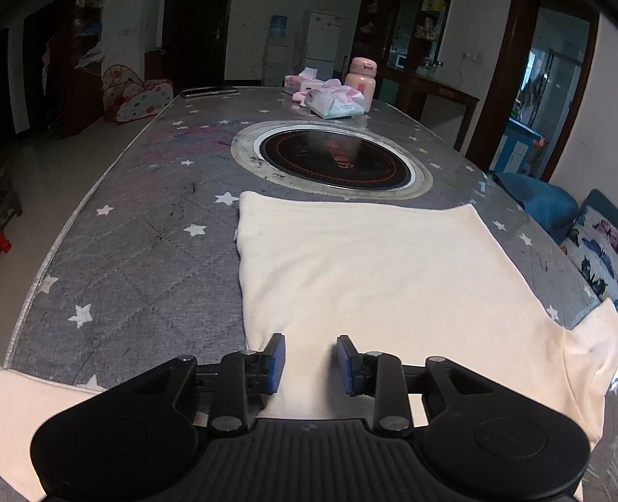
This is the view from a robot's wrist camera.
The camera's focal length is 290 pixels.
Question: Is pixel (236, 76) farther from the camera than pixel (488, 207)? Yes or no?
Answer: Yes.

Question: For pixel (504, 306) and pixel (280, 404), whose distance to the camera is larger?
Answer: pixel (504, 306)

Question: Distance of pixel (253, 41) from camera < 6.1 m? Yes or no?
Answer: Yes.

Question: How long would a straight line from pixel (488, 207) to pixel (236, 76) be (m)? Digits only.
Answer: 4.62

Question: Is the gap between the camera and pixel (207, 81) smaller than 7 m? Yes or no?
Answer: Yes.

Question: Checking: how far is pixel (253, 41) from pixel (280, 404) (m)? Digits only.
Answer: 4.86

Question: From this vantage point, how far off is pixel (229, 46) (m)? Digits only.
Answer: 3.25

Question: Between pixel (229, 46) and pixel (207, 81), how far is it (m)? Digits only.
Answer: 0.68

